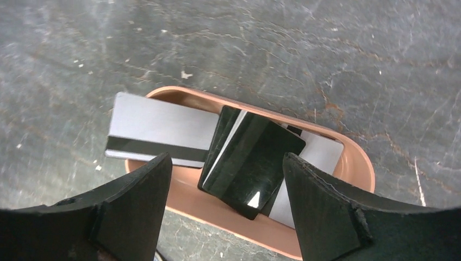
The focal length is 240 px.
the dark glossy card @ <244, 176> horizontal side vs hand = right
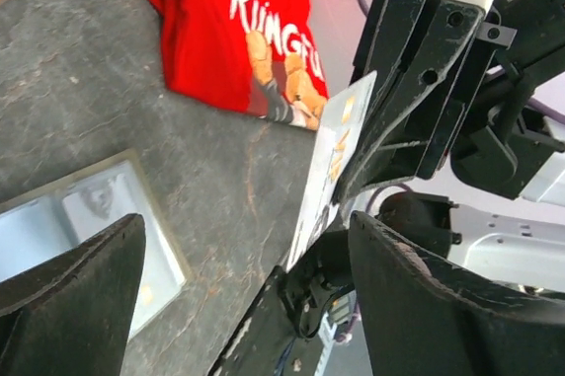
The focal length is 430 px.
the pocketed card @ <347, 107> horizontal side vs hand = right
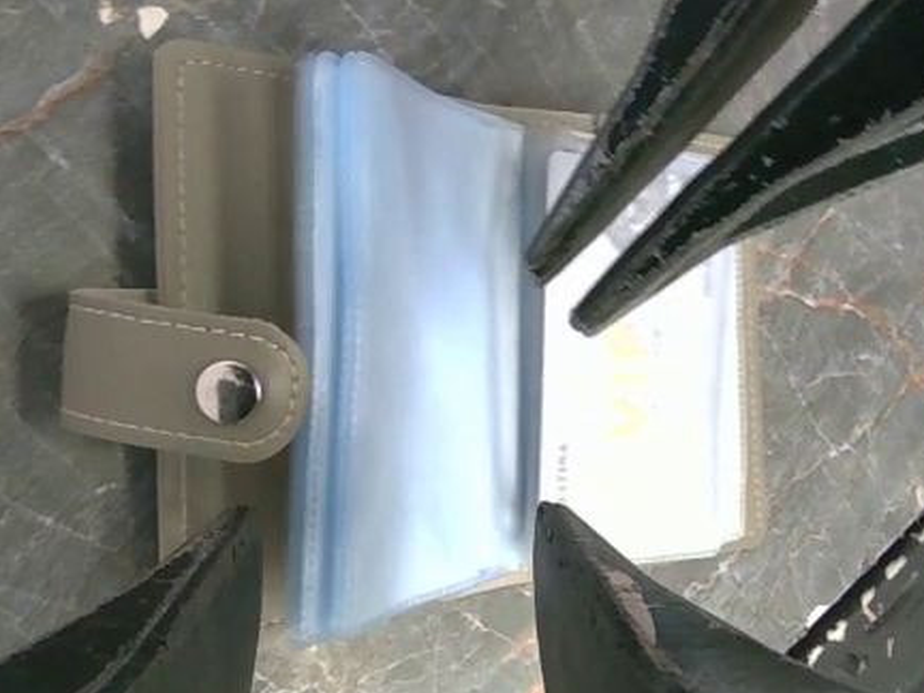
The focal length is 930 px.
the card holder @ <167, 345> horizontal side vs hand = left
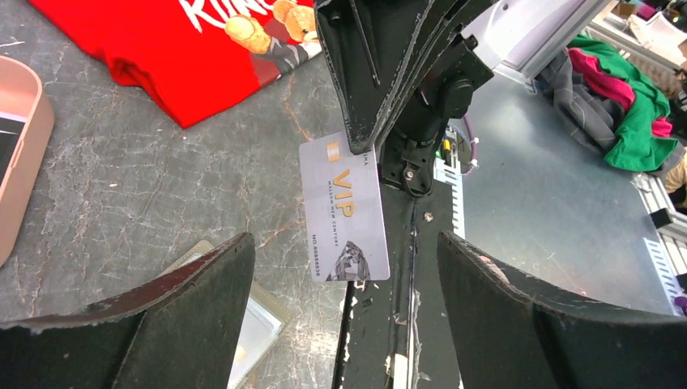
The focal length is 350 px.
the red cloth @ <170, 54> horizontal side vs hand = left
